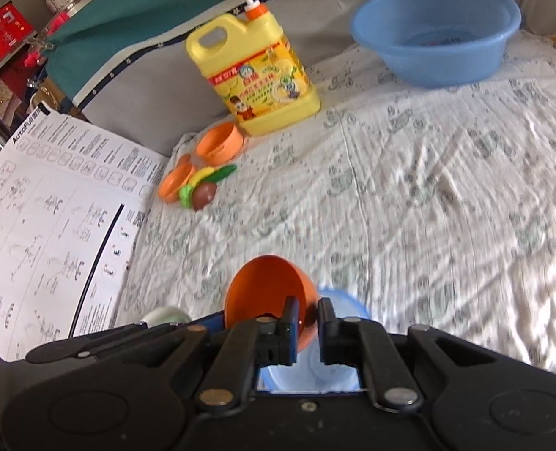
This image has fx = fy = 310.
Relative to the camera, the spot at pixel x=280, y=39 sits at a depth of 41.7cm.
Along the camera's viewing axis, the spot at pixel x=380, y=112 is 42.1cm out.
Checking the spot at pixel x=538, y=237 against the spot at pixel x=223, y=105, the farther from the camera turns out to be the spot at pixel x=223, y=105.
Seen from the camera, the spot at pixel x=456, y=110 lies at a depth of 35.3cm.
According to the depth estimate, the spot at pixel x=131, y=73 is 63.8cm from the camera.
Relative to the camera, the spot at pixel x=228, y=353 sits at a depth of 7.5cm.
